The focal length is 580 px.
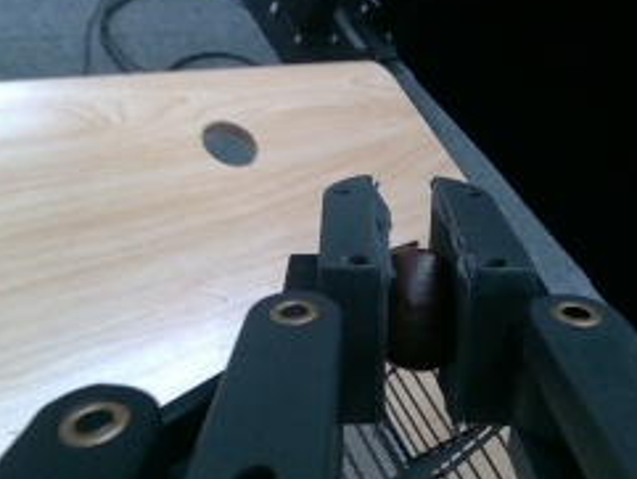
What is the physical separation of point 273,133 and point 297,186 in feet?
0.197

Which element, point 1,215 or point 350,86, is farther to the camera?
point 350,86

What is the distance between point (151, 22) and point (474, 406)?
156.0cm

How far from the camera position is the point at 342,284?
0.270 ft

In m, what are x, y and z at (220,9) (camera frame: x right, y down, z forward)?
(-0.268, -0.641, 1.617)

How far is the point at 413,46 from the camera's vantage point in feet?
5.122

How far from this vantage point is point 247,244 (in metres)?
0.452

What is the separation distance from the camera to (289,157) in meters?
0.524

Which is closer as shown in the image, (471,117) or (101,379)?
(101,379)

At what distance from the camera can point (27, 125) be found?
430 mm

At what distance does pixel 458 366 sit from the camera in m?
0.089

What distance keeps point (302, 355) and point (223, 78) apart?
0.512m

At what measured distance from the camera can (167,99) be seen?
0.501m

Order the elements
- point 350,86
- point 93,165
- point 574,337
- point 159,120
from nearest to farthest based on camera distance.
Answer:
1. point 574,337
2. point 93,165
3. point 159,120
4. point 350,86

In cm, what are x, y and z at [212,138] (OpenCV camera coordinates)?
(-8.9, -8.6, 50.0)

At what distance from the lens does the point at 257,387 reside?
62 mm

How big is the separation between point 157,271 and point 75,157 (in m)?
0.107

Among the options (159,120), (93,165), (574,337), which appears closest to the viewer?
(574,337)

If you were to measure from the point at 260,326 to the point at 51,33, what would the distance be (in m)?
1.452

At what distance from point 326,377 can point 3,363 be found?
33.2cm

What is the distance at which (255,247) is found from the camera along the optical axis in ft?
1.489

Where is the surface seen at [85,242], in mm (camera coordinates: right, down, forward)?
(-155, 2, 399)

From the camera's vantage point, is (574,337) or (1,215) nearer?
(574,337)
